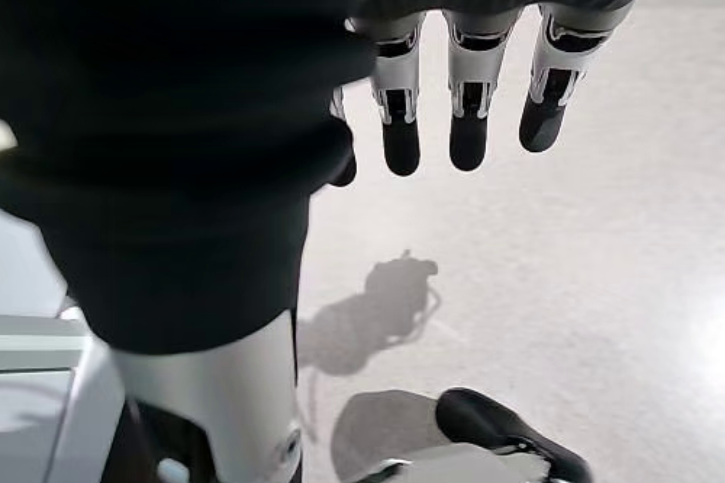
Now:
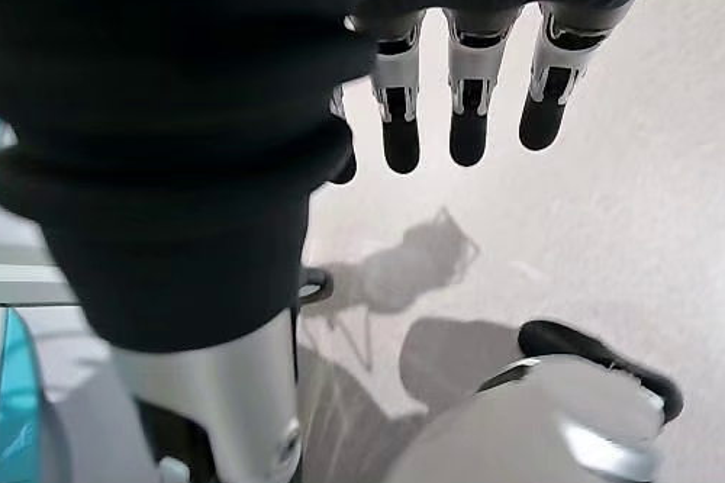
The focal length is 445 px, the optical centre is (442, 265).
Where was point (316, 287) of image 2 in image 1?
hidden
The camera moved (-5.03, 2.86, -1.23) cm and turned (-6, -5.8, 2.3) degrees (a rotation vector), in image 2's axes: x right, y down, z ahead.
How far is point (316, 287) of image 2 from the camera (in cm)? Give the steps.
Match in image 1: hidden, so can't triangulate
Estimated depth ≈ 77.0 cm
